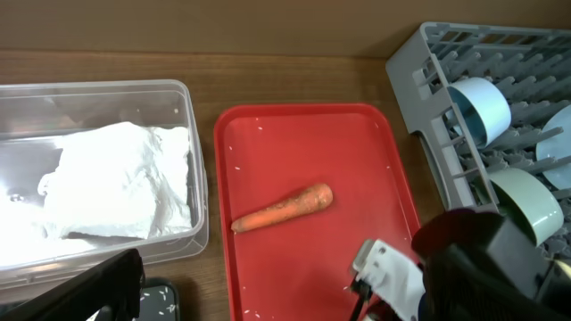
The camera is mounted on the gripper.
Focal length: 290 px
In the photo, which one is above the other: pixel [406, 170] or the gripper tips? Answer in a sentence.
Pixel [406, 170] appears above the gripper tips in the photo.
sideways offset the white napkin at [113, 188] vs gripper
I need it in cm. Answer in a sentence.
The arm's lateral step to align the jaws with the white napkin at [113, 188] is 19.5 centimetres to the left.
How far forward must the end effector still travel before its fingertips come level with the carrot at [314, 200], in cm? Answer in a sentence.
Along the gripper's pointing direction, the carrot at [314, 200] lies ahead of the fingertips by 26.3 centimetres.
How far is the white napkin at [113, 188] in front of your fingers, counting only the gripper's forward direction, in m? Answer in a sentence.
Looking down the gripper's axis, the fingertips are behind the white napkin at [113, 188] by 0.208 metres.
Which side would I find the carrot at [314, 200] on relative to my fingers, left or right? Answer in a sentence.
Aligning the TCP with the carrot at [314, 200] requires a shift to the right.
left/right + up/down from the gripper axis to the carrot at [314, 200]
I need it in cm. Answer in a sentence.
The sideways and vertical offset from the gripper's axis to the carrot at [314, 200] is 3.9 centimetres to the right and 15.0 centimetres down.
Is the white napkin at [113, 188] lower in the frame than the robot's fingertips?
No.
